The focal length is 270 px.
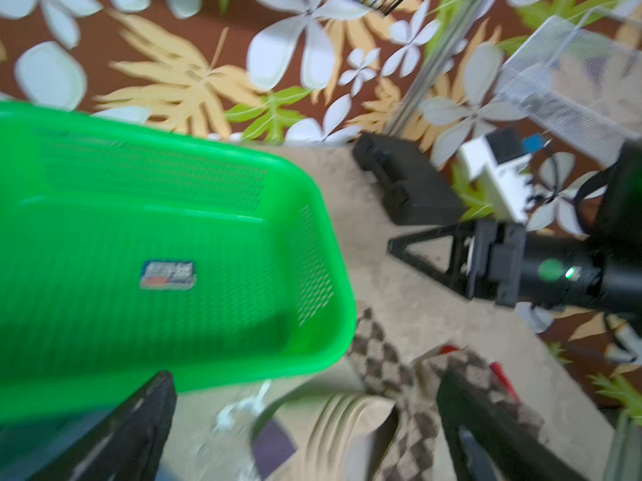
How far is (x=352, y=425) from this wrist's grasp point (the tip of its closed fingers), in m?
0.198

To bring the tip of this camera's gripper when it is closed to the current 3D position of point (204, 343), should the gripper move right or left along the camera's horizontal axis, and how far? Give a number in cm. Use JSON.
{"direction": "left", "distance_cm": 12.2}

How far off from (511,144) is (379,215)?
328 millimetres

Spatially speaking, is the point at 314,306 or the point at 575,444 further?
the point at 575,444

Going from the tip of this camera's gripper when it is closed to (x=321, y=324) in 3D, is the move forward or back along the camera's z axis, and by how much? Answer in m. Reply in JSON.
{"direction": "forward", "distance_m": 0.195}

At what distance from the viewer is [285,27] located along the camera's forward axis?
43.7 centimetres

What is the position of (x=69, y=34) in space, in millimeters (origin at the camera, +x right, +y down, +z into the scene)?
(-308, -236, 314)

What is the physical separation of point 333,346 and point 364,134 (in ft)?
1.671

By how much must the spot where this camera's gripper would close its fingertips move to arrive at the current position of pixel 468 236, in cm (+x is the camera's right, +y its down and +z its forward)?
(12.7, -5.2, 13.5)

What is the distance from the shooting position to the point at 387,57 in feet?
1.951

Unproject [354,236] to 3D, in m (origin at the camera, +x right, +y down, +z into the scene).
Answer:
(0.059, -0.007, 0.495)

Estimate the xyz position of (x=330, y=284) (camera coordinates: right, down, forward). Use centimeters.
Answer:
(0.9, 4.5, 29.4)

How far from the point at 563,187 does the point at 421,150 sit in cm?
29.3

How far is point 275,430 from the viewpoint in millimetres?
259

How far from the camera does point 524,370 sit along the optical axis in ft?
1.565

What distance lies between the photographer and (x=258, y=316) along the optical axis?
33.0cm

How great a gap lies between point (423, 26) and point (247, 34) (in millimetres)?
394

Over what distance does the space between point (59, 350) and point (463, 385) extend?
318 millimetres

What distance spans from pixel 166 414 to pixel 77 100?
468 mm

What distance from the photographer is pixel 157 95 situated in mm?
415

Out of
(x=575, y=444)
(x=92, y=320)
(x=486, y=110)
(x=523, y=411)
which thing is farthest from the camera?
(x=486, y=110)

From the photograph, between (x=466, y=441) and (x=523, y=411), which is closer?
(x=466, y=441)

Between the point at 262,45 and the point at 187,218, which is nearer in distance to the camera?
the point at 187,218

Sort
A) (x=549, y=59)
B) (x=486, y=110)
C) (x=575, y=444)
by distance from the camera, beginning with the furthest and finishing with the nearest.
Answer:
(x=486, y=110), (x=549, y=59), (x=575, y=444)

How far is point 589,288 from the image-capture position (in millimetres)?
218

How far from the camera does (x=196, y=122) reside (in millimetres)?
478

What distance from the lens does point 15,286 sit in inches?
9.59
